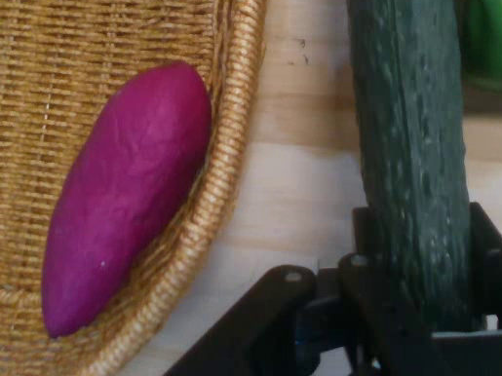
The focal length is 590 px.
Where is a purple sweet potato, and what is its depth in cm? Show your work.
Pixel: (127, 191)
Endpoints: (69, 173), (165, 225)
Apparent size = sqrt((165 - 69)^2 + (225 - 173)^2) = 109 px
Physical size: about 4.3 cm
Depth = focal length * physical size / apparent size = 590 * 4.3 / 109 = 23.3 cm
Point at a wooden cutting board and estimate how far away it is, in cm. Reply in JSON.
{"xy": [293, 191], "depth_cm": 26.0}
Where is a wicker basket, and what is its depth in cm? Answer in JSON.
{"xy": [234, 103], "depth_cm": 21.8}
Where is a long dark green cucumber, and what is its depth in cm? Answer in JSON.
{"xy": [405, 84], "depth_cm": 15.5}
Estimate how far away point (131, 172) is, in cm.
22.3
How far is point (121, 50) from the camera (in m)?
0.28
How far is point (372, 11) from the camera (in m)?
0.16
